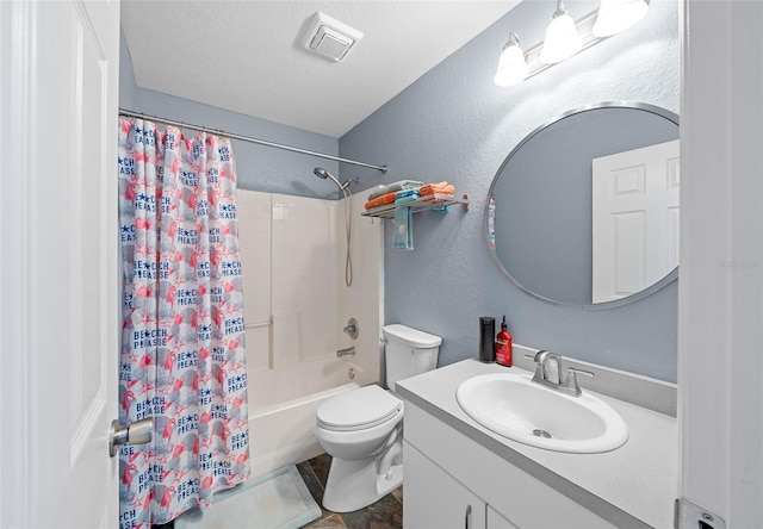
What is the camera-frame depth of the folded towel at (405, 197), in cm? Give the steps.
Edge pixels: (395, 198), (419, 193)
Physical span across the view ≈ 12.7 cm
Span in the image = √((419 - 395)² + (198 - 193)²) = 25 px
Focal length ≈ 290 px
Depth = focal length · physical span / span in the image = 290 · 12.7 / 25 = 147.3 cm
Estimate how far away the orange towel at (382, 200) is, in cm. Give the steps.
Edge pixels: (364, 205), (395, 196)
Physical span across the view ≈ 18.9 cm
Span in the image = √((395 - 364)² + (205 - 196)²) = 32 px
Depth = focal length · physical span / span in the image = 290 · 18.9 / 32 = 171.3 cm
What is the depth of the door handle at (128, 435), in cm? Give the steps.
Edge pixels: (109, 437), (153, 436)
Physical span across the view ≈ 8.8 cm
Span in the image = √((153 - 109)² + (437 - 436)²) = 44 px
Depth = focal length · physical span / span in the image = 290 · 8.8 / 44 = 58.0 cm
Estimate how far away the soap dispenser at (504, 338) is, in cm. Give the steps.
Edge pixels: (503, 315), (504, 366)
Physical span across the view ≈ 22.5 cm
Span in the image = √((504 - 503)² + (366 - 315)²) = 51 px
Depth = focal length · physical span / span in the image = 290 · 22.5 / 51 = 127.9 cm
